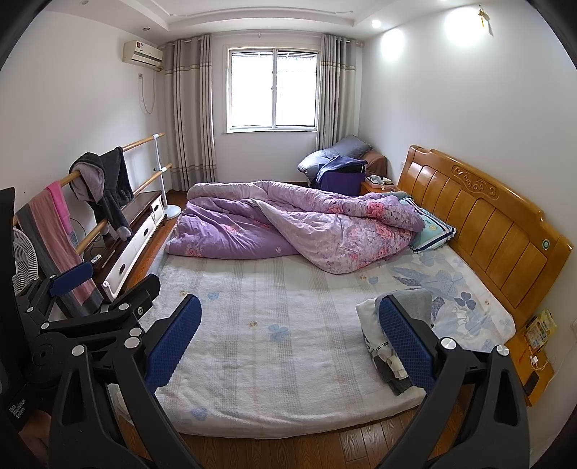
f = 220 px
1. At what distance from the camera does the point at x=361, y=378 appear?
roughly 0.64 metres
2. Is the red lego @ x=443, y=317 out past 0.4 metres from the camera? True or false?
I can't find the red lego in this picture.
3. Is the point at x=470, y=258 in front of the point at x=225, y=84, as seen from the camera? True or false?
true
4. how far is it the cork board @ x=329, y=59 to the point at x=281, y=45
I can't see the cork board here.
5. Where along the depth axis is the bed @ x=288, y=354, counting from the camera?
roughly 0.74 metres
